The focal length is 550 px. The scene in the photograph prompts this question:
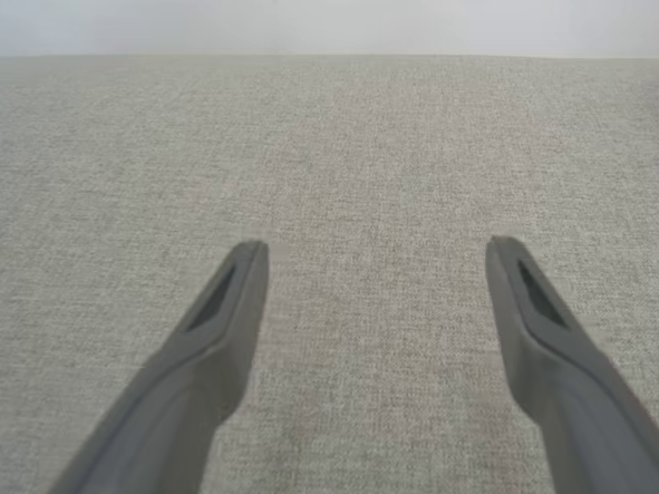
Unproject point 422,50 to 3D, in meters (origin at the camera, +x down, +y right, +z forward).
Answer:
(-0.182, 0.085, 0.490)

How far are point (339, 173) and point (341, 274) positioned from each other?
0.058 meters

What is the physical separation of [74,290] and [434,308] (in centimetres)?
11.9

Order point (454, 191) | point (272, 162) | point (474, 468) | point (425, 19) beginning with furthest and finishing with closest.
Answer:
point (425, 19) > point (272, 162) > point (454, 191) > point (474, 468)

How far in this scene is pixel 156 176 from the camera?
23.9cm

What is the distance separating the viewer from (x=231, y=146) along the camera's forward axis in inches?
10.01

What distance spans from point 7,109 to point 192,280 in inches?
7.34

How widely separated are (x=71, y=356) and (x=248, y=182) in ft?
0.300

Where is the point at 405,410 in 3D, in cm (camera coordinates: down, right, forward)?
(4.4, 2.1, 15.3)

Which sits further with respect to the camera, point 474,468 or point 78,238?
point 78,238

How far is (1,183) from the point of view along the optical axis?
0.799ft

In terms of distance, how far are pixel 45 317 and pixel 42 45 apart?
0.460 meters

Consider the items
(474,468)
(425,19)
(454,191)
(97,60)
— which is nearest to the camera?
(474,468)

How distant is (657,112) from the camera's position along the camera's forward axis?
26.3cm

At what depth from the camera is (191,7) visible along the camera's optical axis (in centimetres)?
49.7

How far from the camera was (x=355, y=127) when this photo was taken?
262 millimetres

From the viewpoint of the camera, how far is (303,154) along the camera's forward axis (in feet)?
0.800

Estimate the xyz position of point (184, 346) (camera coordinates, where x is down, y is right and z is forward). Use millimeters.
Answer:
(14, -21, 84)

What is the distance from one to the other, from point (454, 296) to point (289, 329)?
0.054 metres

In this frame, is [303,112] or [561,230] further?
[303,112]

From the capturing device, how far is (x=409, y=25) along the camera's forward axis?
1.561 feet

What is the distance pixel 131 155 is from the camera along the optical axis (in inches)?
9.98

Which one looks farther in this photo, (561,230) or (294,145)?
(294,145)
